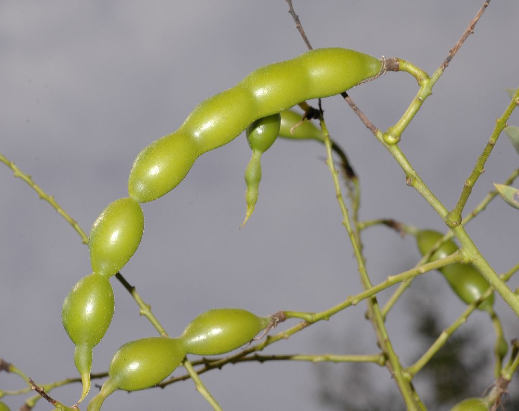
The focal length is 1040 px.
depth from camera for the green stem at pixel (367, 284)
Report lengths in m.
The depth is 0.197m.
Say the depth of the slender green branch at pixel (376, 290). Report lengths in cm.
Somewhere near 17.1cm.
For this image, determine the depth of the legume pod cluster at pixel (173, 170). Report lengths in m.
The camera is 0.168m from the legume pod cluster at pixel (173, 170).
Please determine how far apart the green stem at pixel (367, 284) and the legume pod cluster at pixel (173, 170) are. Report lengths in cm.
roughly 5.0cm
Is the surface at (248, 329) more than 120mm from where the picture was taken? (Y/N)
Y.
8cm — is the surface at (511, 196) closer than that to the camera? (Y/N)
N.
